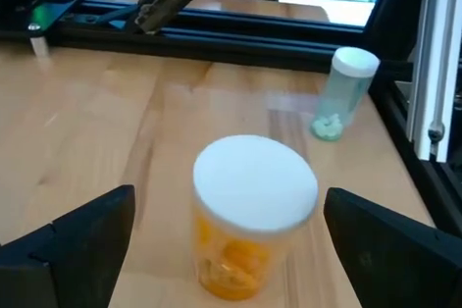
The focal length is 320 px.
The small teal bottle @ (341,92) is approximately 1.0 inches in width.
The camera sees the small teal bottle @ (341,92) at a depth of 8.1 inches.
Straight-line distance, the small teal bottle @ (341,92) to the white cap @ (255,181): 4.9 inches.
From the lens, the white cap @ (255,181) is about 4.5 inches away.
